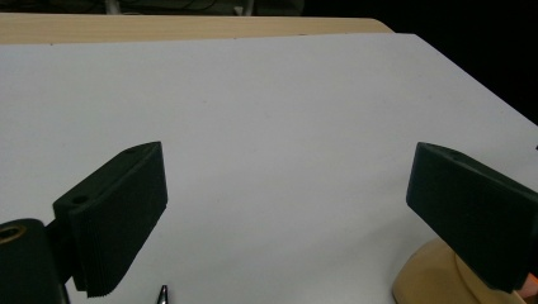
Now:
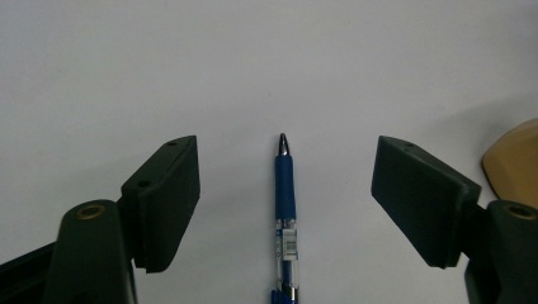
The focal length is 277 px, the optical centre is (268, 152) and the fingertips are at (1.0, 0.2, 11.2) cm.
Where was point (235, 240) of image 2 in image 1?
out of view
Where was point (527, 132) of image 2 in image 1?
[423, 260]
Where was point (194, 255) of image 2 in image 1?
out of view
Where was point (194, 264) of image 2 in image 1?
out of view
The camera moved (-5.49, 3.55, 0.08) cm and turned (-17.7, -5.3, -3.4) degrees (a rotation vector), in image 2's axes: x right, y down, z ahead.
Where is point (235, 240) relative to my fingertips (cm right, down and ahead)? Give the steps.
In image 1: out of view, so can't triangulate
Estimated depth ≈ 15.6 cm
Right of the camera = (x − centre x) × depth / focal length = (235 − 268) × 15.6 / 277 = -1.9 cm
Down from the camera = (y − centre y) × depth / focal length = (240 − 152) × 15.6 / 277 = 5.0 cm
From the fingertips = (right, down, depth) − fingertips = (-1.9, 5.0, 15.6) − (1.0, 0.2, 11.2) = (-2.9, 4.8, 4.4) cm
Between the fingers? no
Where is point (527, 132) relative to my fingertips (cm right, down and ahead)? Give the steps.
In image 1: (423, 260)
Lens distortion: small
Corrected for the turn = (423, 260) rotated by (17.7, 5.3, 3.4) degrees = (441, 182)
Shift in x = 441 − 527 = -86 px
Pixels from centre = 441 − 268 = 173 px
Depth = (focal length × move right − pixels from centre × move ahead) / shift = (277 × (-5.49) − 173 × 0.08) / (-86) = (-1520.73 − 13.84) / (-86) = -1534.57 / (-86) = 17.8 cm
Right of the camera ≈ 16.8 cm
Down from the camera ≈ -1.3 cm
From the fingertips = (right, down, depth) − fingertips = (16.8, -1.3, 17.8) − (1.0, 0.2, 11.2) = (15.8, -1.5, 6.6) cm
Between the fingers? no
